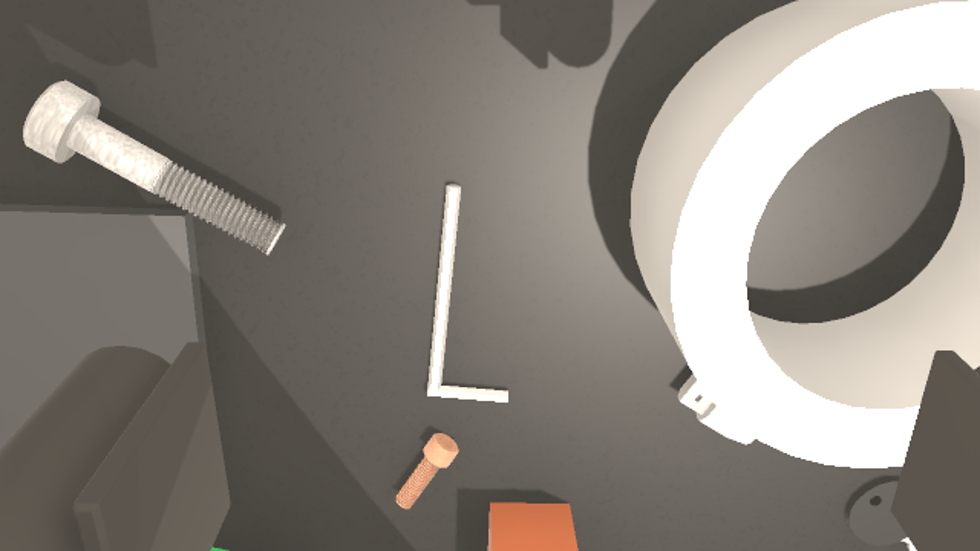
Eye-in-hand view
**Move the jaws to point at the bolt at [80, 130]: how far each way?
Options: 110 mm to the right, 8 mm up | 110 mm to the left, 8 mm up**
110 mm to the left, 8 mm up

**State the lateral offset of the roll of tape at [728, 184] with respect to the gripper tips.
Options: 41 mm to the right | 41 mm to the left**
41 mm to the right

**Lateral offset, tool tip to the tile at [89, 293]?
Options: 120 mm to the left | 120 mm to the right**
120 mm to the left

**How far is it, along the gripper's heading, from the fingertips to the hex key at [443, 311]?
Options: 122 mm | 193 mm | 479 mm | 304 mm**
122 mm

